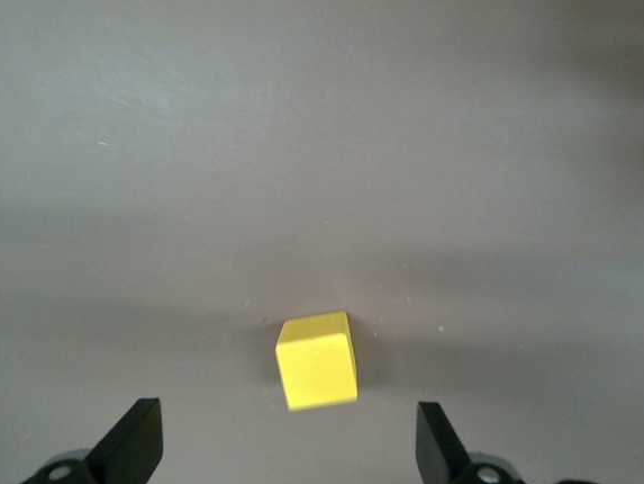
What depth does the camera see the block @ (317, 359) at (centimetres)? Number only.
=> 29.3
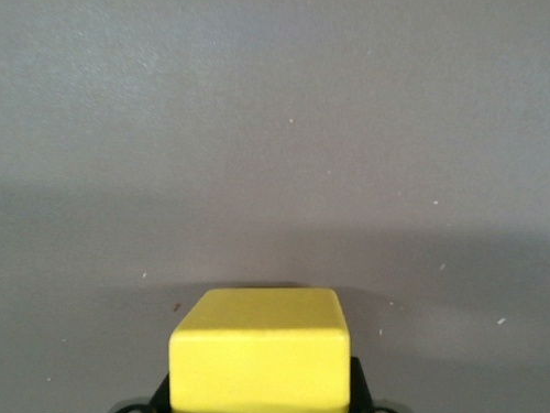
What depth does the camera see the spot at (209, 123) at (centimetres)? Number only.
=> 17.4
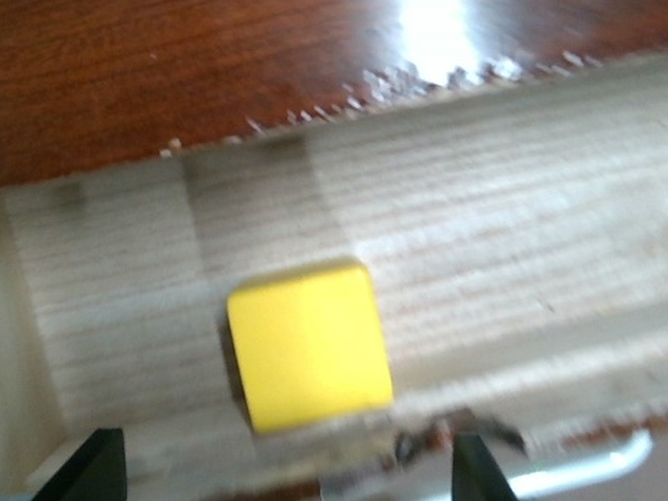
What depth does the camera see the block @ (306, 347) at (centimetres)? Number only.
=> 18.9
